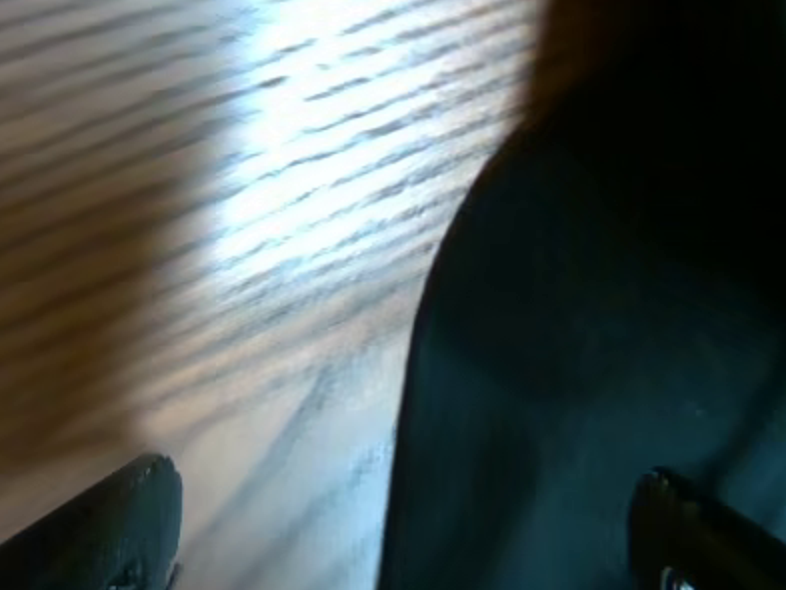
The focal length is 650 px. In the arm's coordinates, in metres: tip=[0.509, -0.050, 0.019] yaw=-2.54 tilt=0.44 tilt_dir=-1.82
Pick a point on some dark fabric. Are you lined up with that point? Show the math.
Dark fabric: at (735, 305)
Spot straight below the gripper: (360, 424)
Error right in the picture ≈ 0.084 m
Error up in the picture ≈ 0.016 m
Picture right, in the arm's axes = (cos(yaw), sin(yaw)) = (cos(-2.54), sin(-2.54)) = (-0.824, -0.566)
Picture up, in the arm's axes = (-sin(yaw), cos(yaw)) = (0.566, -0.824)
Move = error right * picture right + error up * picture up = 0.084 * (-0.824, -0.566) + 0.016 * (0.566, -0.824) = (-0.060, -0.061) m
New position = tip + move = (0.509, -0.050) + (-0.060, -0.061) = (0.449, -0.111) m
Length of the move = sqrt((-0.060)^2 + (-0.061)^2) = 0.086 m
Lined up (within 0.02 m)? 0.086 >= 0.02, so no
